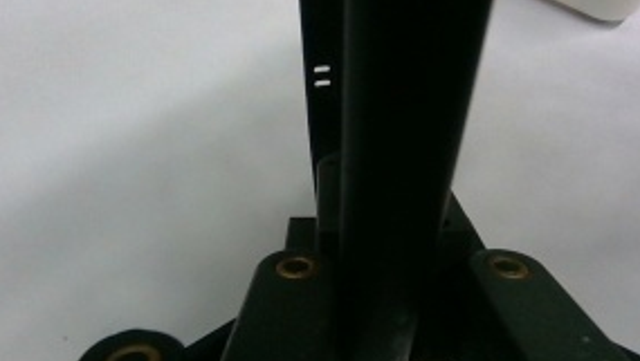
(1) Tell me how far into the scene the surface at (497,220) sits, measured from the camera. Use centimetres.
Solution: 19.6 cm
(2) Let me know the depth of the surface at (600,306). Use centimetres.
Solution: 17.6 cm
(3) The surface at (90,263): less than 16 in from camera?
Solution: Yes
